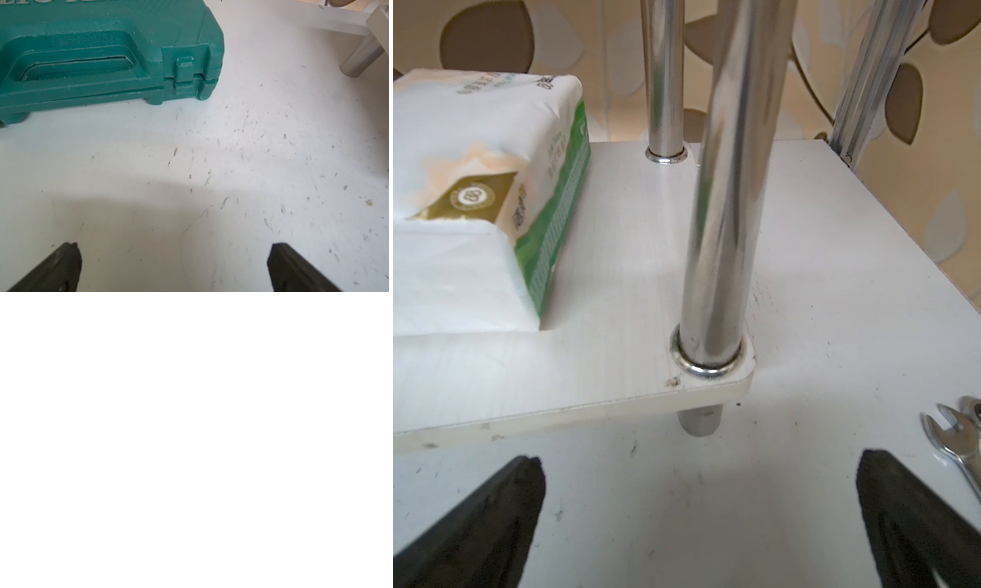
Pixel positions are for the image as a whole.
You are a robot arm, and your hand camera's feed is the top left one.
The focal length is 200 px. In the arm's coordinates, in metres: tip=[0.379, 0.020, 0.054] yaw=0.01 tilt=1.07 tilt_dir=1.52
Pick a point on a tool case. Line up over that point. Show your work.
Tool case: pixel (50, 38)
Where the gripper would land: (167, 262)
Gap right in the picture ≈ -0.097 m
Gap up in the picture ≈ 0.135 m
Picture right, in the arm's axes = (cos(yaw), sin(yaw)) = (cos(0.01), sin(0.01)) = (1.000, 0.010)
Picture up, in the arm's axes = (-sin(yaw), cos(yaw)) = (-0.010, 1.000)
Move = gap right · picture right + gap up · picture up = -0.097 · (1.000, 0.010) + 0.135 · (-0.010, 1.000) = (-0.098, 0.134) m
New position = tip + move = (0.379, 0.020) + (-0.098, 0.134) = (0.281, 0.154) m
Length of the move = √((-0.098)² + 0.134²) = 0.166 m
Lined up to begin with (within 0.02 m)? 0.166 ≥ 0.02, so no
